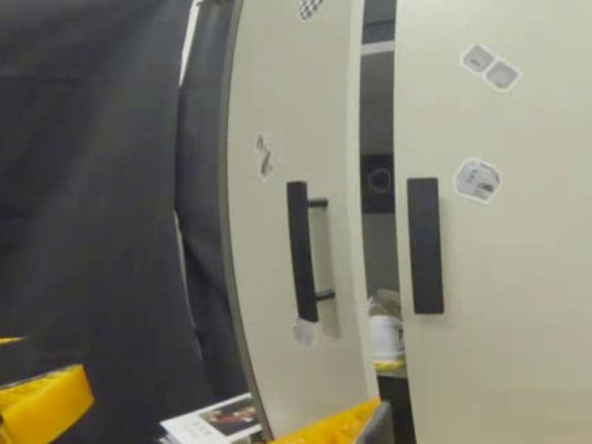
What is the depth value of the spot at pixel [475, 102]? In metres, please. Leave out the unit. 0.385
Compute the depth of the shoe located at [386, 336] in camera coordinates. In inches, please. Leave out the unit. 19.7
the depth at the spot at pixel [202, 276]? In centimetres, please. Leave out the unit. 113.6
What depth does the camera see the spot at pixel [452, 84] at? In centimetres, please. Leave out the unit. 39.3
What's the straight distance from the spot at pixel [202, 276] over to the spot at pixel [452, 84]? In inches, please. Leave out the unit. 35.5
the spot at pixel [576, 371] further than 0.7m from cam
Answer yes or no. No.
